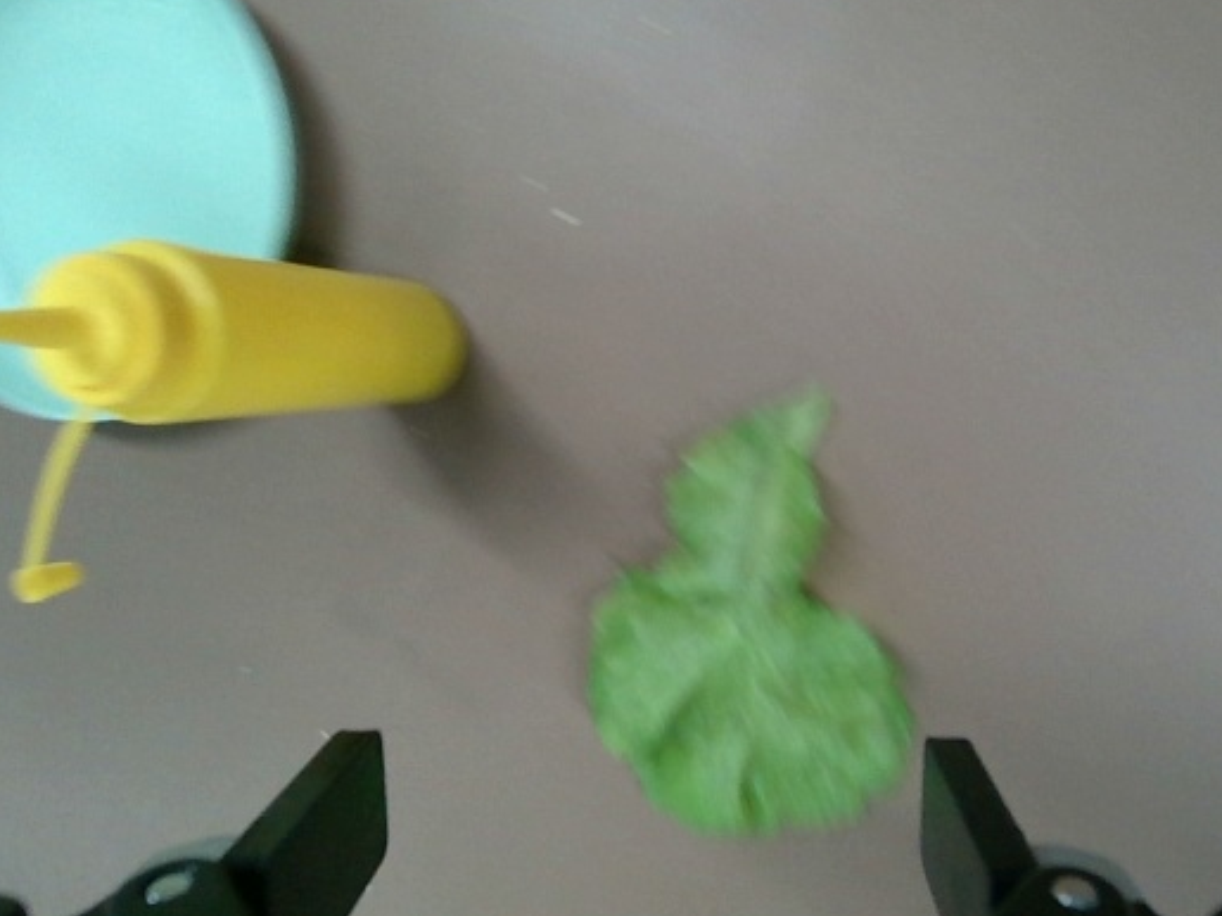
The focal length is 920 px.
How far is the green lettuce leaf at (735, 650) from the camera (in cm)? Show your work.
Physical size ≈ 14.4 cm
Edges: (685, 459), (782, 826)
Size in the image = √((782 - 685)² + (826 - 459)²) = 380 px
Depth = focal length · physical size / size in the image = 920 · 14.4 / 380 = 34.9 cm
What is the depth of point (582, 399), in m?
0.35
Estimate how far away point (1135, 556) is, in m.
0.32
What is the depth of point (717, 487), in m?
0.34
